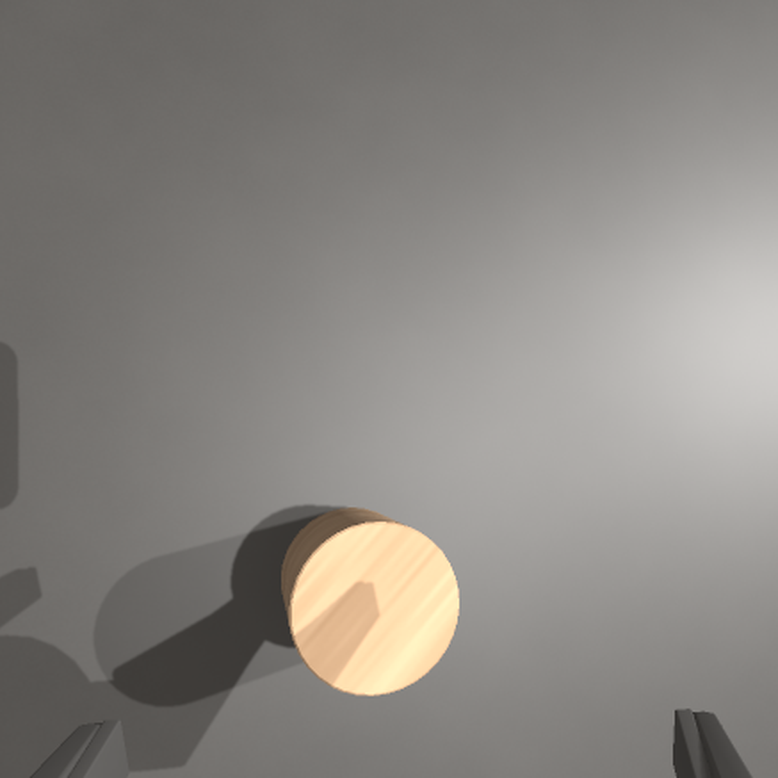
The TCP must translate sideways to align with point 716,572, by 3.0 in right.
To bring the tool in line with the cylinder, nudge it left.
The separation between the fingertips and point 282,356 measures 6.2 in.
